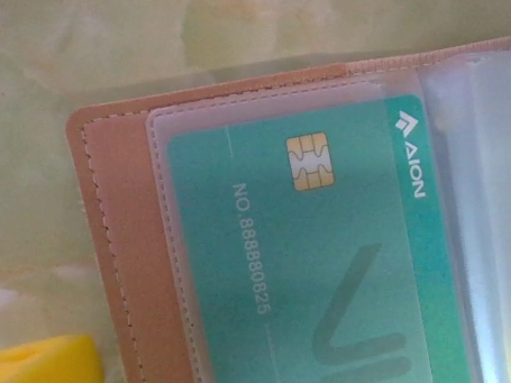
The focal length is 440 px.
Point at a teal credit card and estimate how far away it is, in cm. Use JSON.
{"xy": [311, 216], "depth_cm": 9.1}
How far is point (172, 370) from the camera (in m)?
0.09
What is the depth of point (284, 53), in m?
0.10
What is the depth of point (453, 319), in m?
0.10
